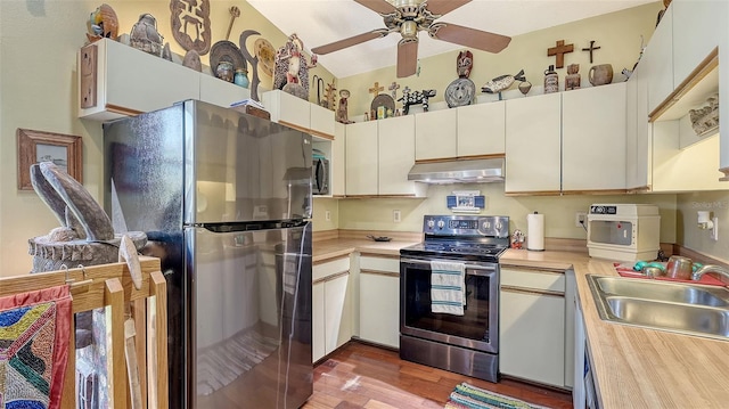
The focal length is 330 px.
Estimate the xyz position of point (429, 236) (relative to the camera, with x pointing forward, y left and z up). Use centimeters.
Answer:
(311, -62, -30)

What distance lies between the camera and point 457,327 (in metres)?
2.44

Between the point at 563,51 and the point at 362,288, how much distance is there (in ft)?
8.18

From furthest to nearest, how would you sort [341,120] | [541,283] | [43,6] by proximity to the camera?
[341,120] > [541,283] > [43,6]

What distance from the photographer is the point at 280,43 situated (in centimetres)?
300

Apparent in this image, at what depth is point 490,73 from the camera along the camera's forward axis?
288 cm

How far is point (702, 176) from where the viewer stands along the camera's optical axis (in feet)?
5.38

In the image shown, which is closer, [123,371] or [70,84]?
[123,371]

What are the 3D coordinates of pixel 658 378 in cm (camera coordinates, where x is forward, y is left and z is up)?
(75, -66, -39)

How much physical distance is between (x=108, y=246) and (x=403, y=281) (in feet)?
6.49

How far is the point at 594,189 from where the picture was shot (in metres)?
2.28

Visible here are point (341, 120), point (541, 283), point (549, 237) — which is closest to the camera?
point (541, 283)

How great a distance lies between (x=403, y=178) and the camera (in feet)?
9.78

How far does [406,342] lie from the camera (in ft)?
8.54

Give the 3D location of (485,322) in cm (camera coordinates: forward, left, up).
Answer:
(235, -86, -84)

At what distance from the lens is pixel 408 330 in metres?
2.59

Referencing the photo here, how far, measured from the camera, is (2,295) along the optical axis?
0.76 m

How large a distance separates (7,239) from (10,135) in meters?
0.47

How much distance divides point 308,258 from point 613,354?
1.53m

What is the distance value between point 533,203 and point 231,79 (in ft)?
8.18

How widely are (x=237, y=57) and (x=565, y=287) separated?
277 cm

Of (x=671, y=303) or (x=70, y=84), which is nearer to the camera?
(x=671, y=303)

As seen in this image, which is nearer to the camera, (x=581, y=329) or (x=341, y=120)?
(x=581, y=329)
